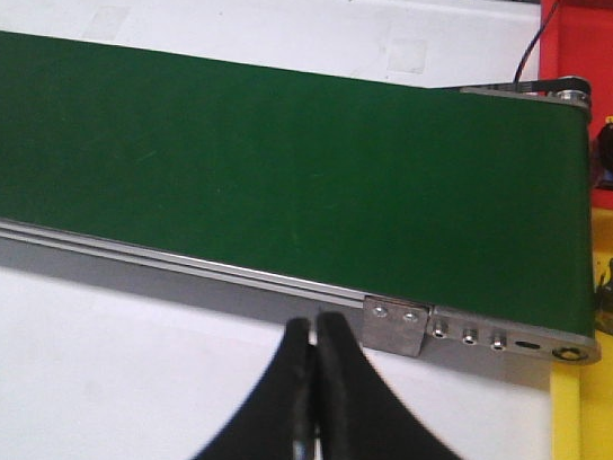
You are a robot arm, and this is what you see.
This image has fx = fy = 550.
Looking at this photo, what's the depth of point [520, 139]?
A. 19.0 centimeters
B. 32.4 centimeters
B
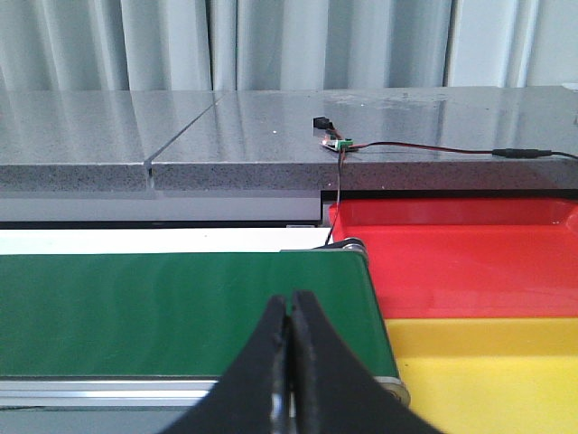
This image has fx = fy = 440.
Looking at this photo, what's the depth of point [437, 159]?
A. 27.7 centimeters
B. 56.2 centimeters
B
